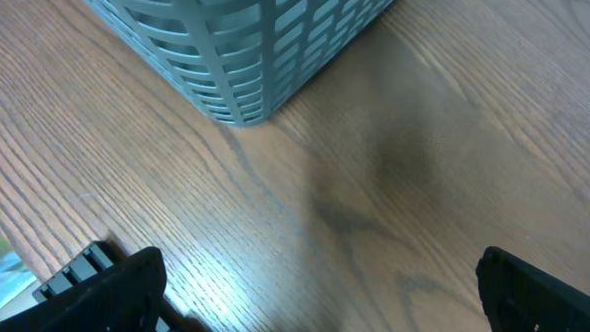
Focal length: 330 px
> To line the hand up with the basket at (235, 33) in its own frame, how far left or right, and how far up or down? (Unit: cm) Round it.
Left 4 cm, then up 6 cm
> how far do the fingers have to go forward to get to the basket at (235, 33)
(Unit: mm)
97 mm
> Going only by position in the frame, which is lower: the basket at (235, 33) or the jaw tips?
The jaw tips
